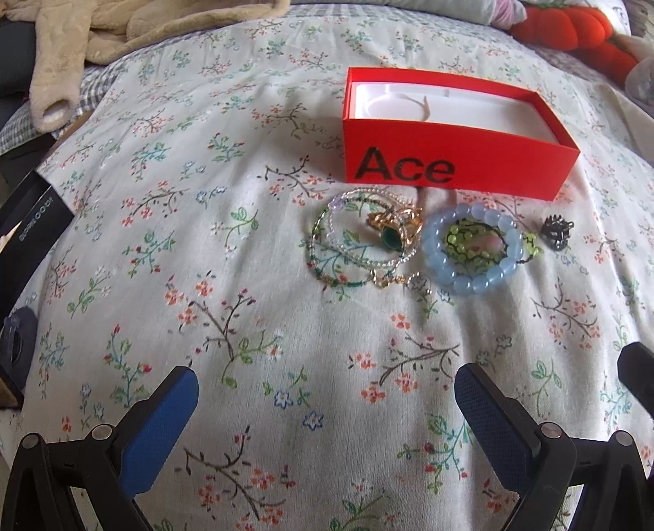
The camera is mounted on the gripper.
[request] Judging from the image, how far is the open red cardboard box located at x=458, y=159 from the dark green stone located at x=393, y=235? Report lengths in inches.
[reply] About 2.9 in
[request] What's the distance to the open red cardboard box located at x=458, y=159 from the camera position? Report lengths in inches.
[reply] About 7.3 in
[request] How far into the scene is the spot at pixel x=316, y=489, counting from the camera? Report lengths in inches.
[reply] About 4.5 in
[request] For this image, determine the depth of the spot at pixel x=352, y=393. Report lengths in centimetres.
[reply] About 13.9 cm
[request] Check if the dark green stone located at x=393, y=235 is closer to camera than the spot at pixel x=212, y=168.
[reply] Yes
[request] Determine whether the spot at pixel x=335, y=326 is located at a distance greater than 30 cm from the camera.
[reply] No
